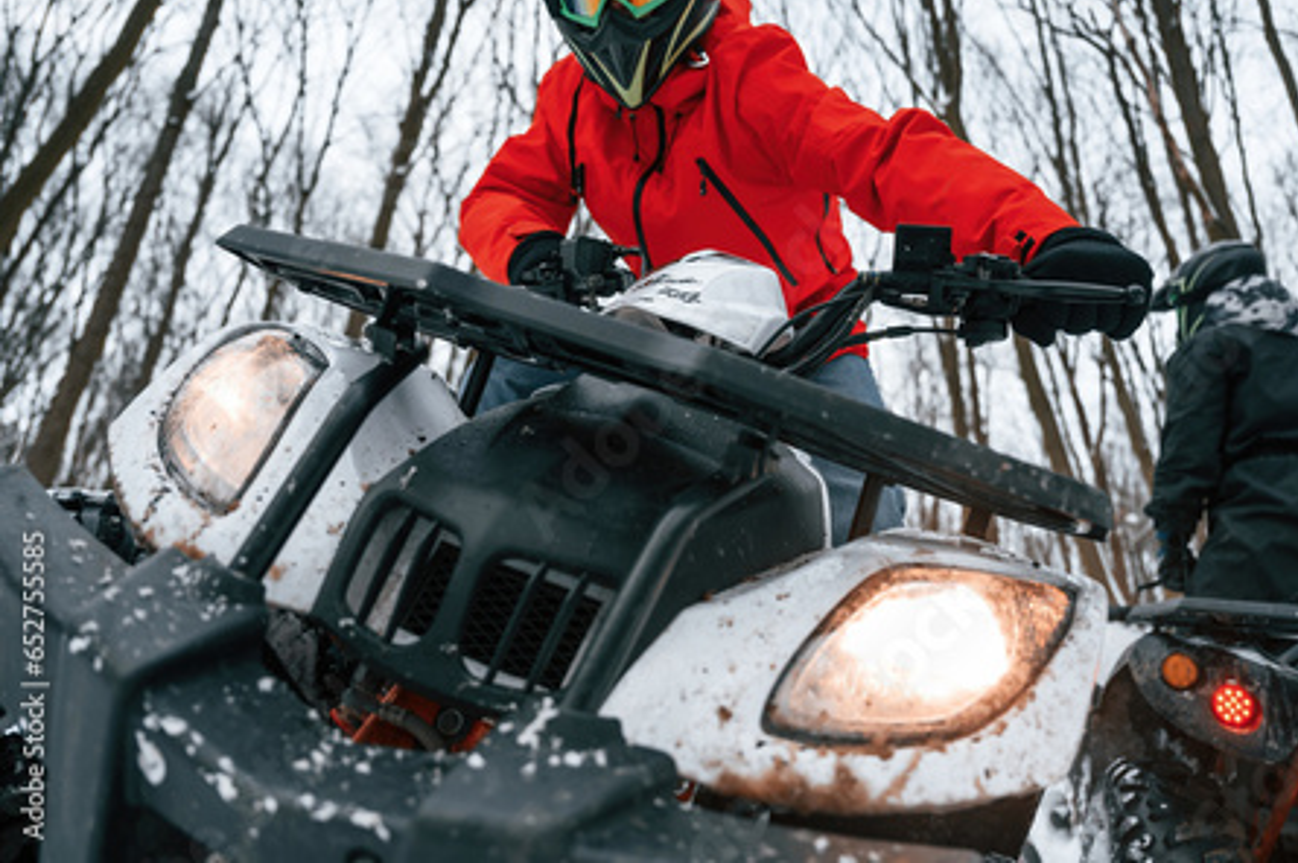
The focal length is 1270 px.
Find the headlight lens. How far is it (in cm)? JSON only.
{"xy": [920, 657], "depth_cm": 96.4}
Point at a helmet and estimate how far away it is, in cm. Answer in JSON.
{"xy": [1206, 281], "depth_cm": 318.1}
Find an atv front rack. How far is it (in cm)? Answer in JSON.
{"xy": [675, 377], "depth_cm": 99.9}
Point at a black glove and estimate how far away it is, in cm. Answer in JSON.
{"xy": [1083, 269], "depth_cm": 128.0}
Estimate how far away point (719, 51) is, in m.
1.900
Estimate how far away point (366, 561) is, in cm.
106.8
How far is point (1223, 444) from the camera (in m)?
2.922
